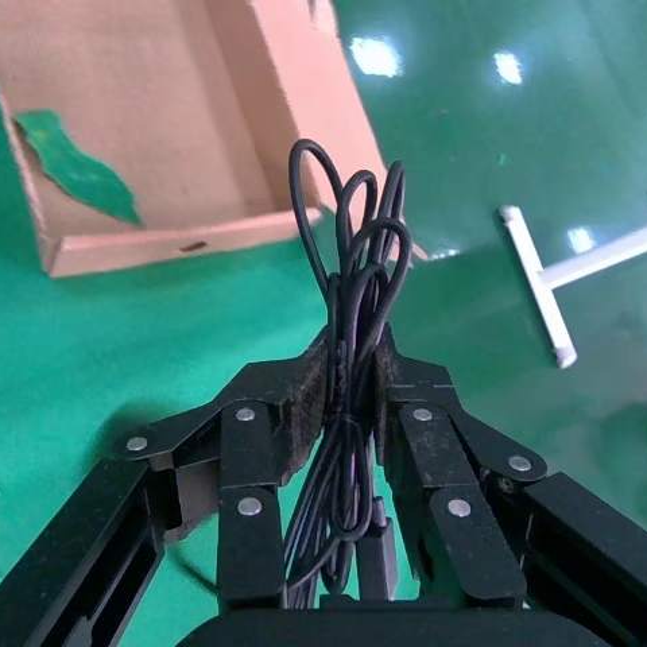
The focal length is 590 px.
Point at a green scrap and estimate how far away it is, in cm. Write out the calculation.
Position in the image: (80, 174)
Edges: (20, 113), (127, 220)
Size in the image = √((127 − 20)² + (220 − 113)²) = 151 px
Actual size ≈ 9.0 cm
Depth = focal length × actual size / size in the image = 590 × 9.0 / 151 = 35.2 cm
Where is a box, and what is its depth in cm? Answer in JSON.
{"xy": [188, 84], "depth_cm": 42.9}
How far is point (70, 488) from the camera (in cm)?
32.5
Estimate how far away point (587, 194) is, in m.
0.620
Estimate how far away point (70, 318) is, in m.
0.349
